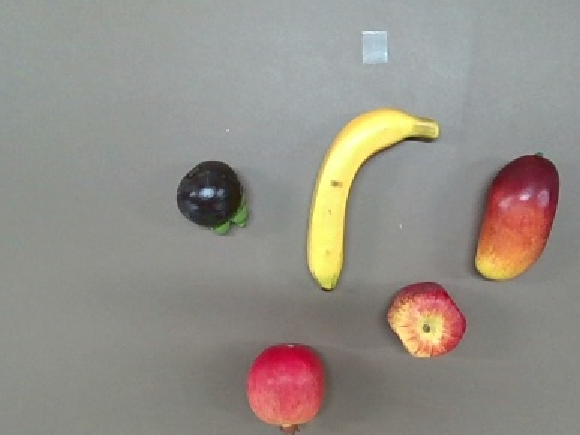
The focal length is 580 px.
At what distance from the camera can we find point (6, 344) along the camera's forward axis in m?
0.62

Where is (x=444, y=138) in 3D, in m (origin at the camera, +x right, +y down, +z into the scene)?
(0.151, -0.076, 0.560)

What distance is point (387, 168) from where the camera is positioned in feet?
1.86

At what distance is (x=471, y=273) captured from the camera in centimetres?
56.9

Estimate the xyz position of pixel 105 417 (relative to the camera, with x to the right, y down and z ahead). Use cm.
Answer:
(-19.5, 21.3, 62.3)

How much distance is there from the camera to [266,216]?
585mm

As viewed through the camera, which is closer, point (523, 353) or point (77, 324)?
point (523, 353)

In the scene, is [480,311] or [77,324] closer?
[480,311]

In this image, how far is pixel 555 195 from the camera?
0.50m

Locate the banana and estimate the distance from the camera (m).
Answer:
(342, 189), 0.540 m

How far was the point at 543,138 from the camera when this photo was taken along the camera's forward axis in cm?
54.9

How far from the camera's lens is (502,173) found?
52.3cm

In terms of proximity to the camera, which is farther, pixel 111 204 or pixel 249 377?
pixel 111 204

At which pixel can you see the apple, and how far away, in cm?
(427, 318), 51.8 cm

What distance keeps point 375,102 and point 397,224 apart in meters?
0.12

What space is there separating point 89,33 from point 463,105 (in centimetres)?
37.1

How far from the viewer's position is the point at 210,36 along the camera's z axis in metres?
0.57

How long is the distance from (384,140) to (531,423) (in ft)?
1.08

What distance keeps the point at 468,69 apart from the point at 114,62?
34.3cm
